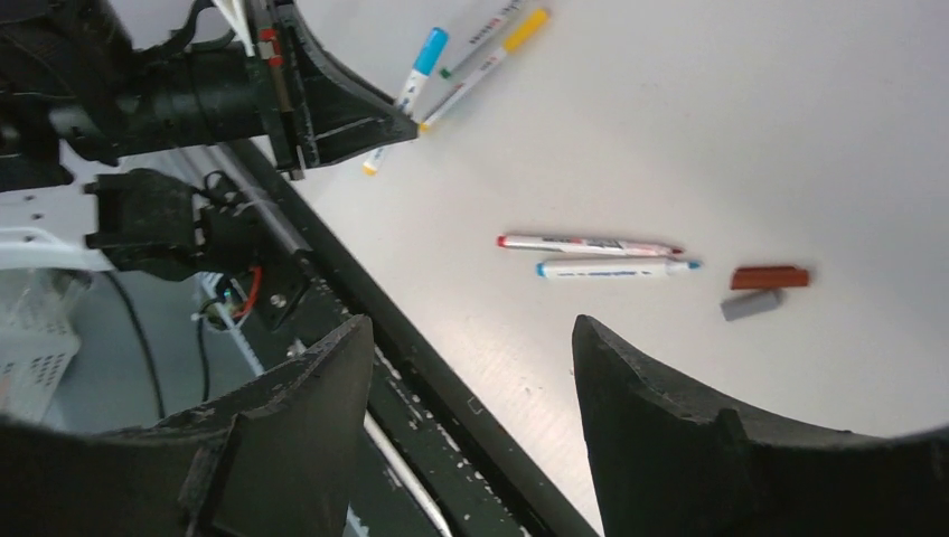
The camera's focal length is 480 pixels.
To stop the brown cap @ (752, 276) from being pushed sideways into the blue cap @ (437, 41), which side of the brown cap @ (752, 276) should a stopper go on, right or left, as the camera sees it?
Answer: left
If the picture were rotated 90 degrees to the left, would the brown cap @ (752, 276) sit above or below the blue cap @ (437, 41)?
Answer: above
